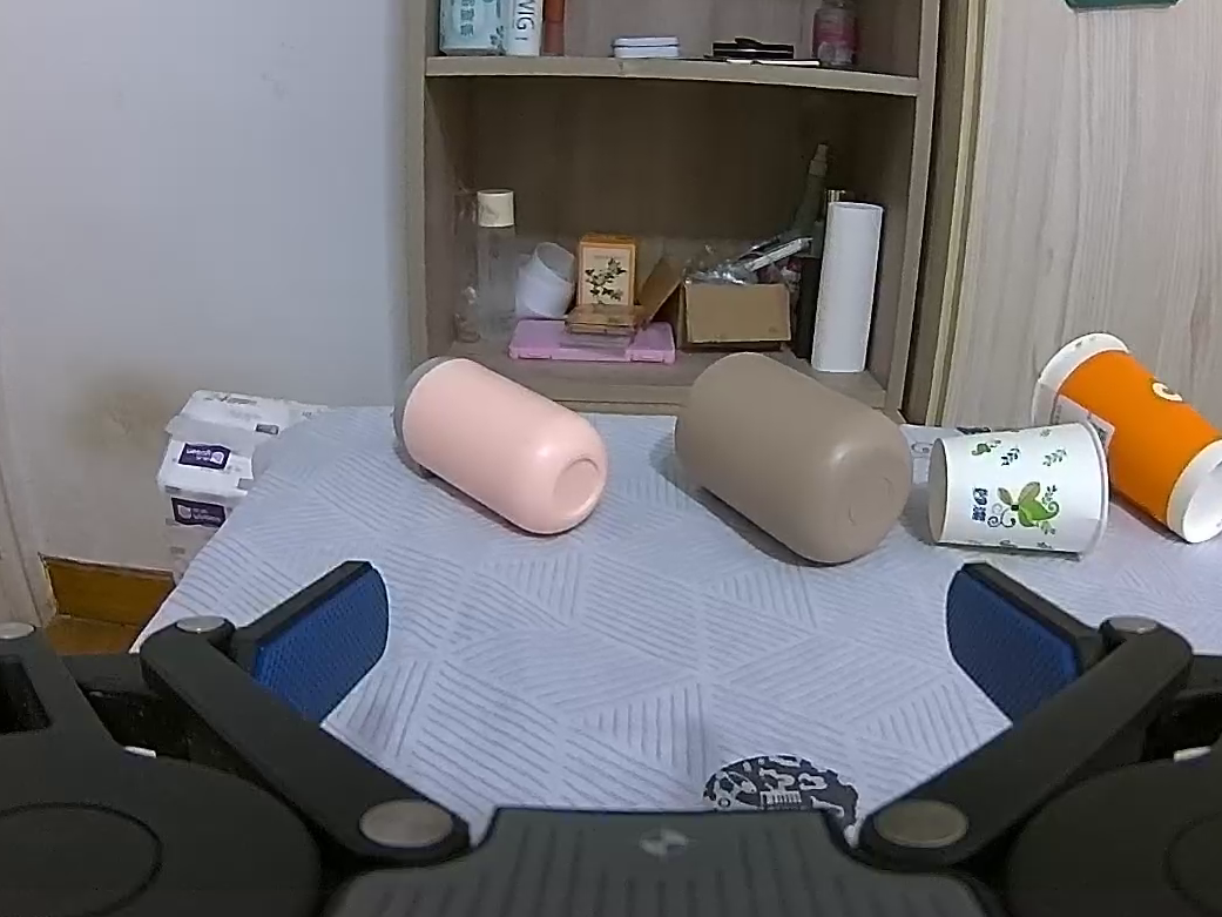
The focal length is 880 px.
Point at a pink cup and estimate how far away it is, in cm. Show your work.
Location: (473, 427)
Opposite edges: (472, 498), (529, 390)
Apparent size = sqrt((529 - 472)^2 + (498 - 390)^2) = 122 px
Physical size ≈ 5.9 cm
Distance = focal length * physical size / apparent size = 880 * 5.9 / 122 = 42.6 cm
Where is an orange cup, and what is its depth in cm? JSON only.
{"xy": [1177, 470], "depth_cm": 41.7}
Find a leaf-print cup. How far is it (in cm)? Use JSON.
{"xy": [1028, 491], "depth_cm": 38.8}
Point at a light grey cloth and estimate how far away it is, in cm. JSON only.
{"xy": [630, 655], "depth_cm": 33.0}
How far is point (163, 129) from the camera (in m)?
1.085
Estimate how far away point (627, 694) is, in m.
0.309
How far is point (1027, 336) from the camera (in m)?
0.791
